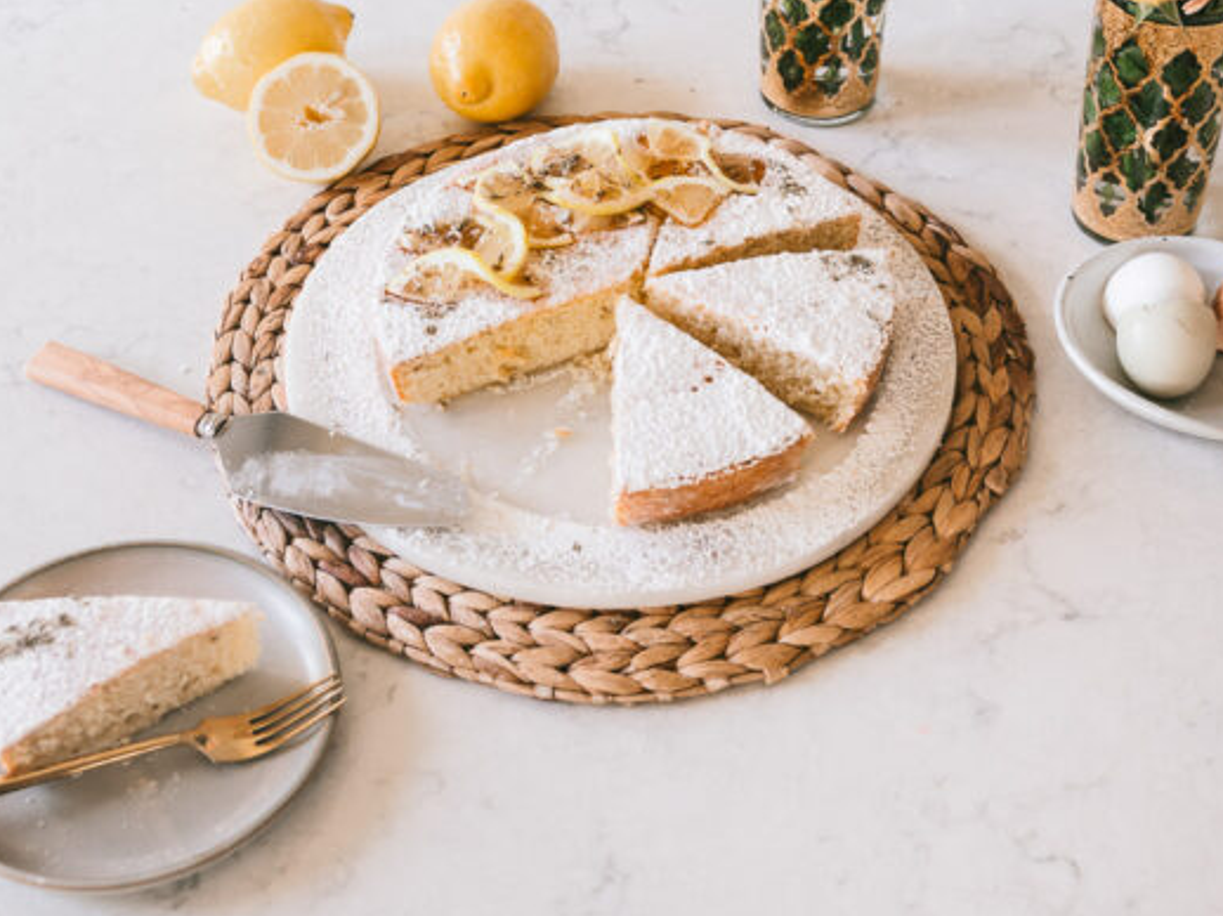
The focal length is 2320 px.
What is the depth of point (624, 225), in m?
1.157
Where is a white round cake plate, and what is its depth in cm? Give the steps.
Location: (572, 447)
Endpoints: (286, 402), (910, 485)
Size in pixels = √((910 - 286)² + (485 - 402)²) = 629 px
Physical size ≈ 28.9 cm
Depth = focal length × physical size / size in pixels = 2320 × 28.9 / 629 = 106.6 cm
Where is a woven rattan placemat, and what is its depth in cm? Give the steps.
Location: (643, 633)
Endpoints: (244, 511), (1006, 487)
Size in pixels = √((1006 - 244)² + (511 - 487)²) = 762 px
Physical size ≈ 33.7 cm
Depth = focal length × physical size / size in pixels = 2320 × 33.7 / 762 = 102.6 cm
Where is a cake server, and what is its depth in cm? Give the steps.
Location: (267, 452)
Endpoints: (29, 364), (461, 520)
Size in pixels = √((461 - 29)² + (520 - 364)²) = 459 px
Physical size ≈ 20.7 cm
Depth = focal length × physical size / size in pixels = 2320 × 20.7 / 459 = 104.6 cm
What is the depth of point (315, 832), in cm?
94.8
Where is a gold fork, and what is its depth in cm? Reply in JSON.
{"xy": [206, 740], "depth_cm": 95.8}
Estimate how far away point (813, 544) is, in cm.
102.6
